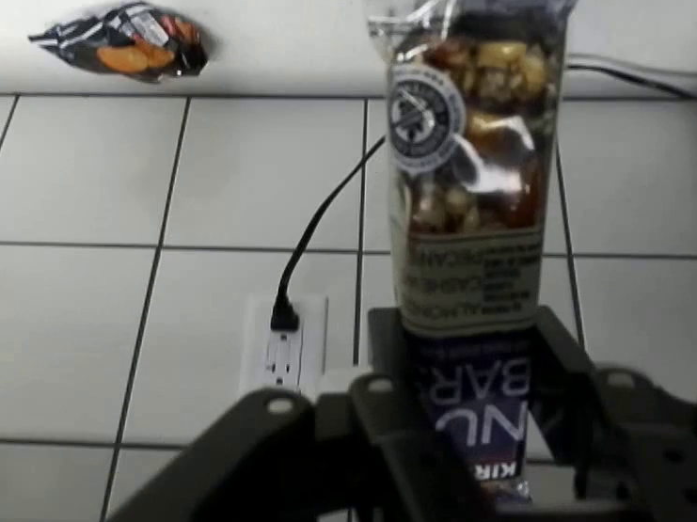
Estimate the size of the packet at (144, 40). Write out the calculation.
Physical span ~ 15.1 cm
Edge pixels: (57, 24), (206, 53)
Span in the image = sqrt((206 - 57)**2 + (53 - 24)**2) = 152 px
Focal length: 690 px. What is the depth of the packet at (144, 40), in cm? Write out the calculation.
Distance from the camera = focal length * physical span / span in the image = 690 * 15.1 / 152 = 68.5 cm
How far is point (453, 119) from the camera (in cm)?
12.6
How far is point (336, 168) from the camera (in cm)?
72.9
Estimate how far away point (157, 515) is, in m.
0.095
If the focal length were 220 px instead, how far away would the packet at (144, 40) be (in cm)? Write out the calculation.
Distance from the camera = focal length * physical span / span in the image = 220 * 15.1 / 152 = 21.9 cm
